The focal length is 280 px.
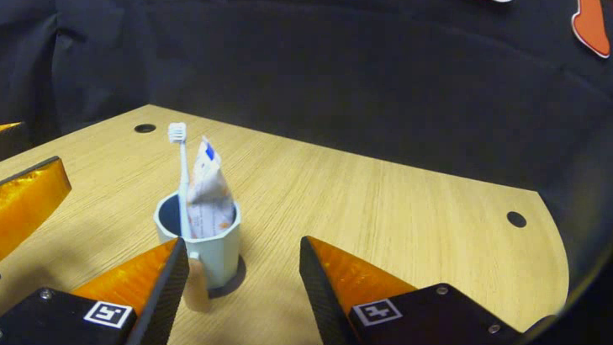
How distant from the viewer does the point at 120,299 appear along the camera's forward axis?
77mm

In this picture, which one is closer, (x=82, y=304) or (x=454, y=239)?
(x=82, y=304)

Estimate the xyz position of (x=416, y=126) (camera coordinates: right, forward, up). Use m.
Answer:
(0.203, 0.468, 0.086)

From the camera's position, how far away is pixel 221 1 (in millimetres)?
415

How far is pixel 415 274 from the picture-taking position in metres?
0.312

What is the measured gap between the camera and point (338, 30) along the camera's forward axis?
1.310 feet

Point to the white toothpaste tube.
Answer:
(208, 202)

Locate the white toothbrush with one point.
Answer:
(181, 172)

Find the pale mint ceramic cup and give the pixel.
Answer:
(213, 252)

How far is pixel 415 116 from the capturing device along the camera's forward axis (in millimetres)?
454

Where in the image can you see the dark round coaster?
[233,282]

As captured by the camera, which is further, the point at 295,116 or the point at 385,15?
the point at 295,116

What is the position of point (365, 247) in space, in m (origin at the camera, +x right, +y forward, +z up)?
(0.083, 0.353, -0.112)

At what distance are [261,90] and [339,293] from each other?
19.79 inches

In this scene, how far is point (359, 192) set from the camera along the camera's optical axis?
0.462 meters

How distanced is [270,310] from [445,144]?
419 mm

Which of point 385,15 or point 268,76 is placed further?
point 268,76

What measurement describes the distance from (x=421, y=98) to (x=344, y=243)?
28.9 cm

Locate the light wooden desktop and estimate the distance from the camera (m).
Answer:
[372, 214], 0.416 m

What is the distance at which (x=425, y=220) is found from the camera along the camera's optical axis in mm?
405

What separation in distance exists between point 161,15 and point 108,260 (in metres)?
0.583

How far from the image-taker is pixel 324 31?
40.8cm
